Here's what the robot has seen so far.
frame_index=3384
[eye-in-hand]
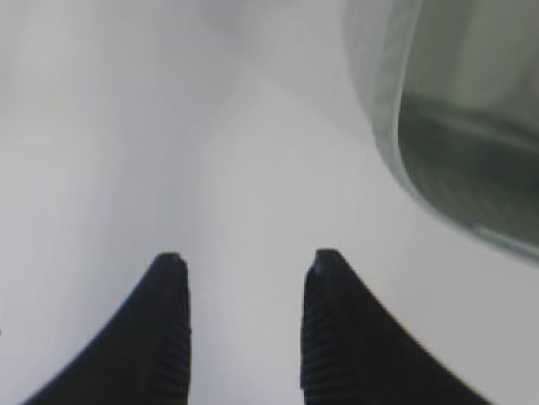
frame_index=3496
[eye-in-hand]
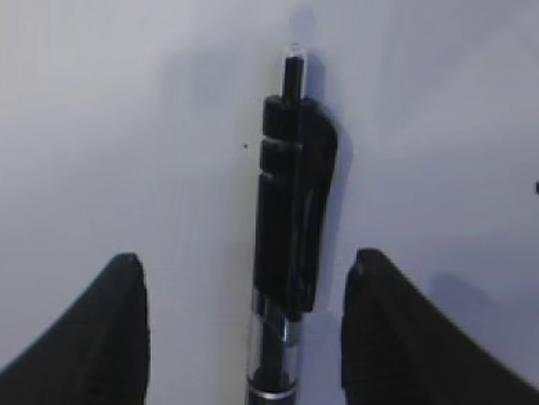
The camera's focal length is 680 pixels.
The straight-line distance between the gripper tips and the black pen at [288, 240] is 2.6cm.
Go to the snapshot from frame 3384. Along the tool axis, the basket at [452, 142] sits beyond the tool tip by 17.3cm.
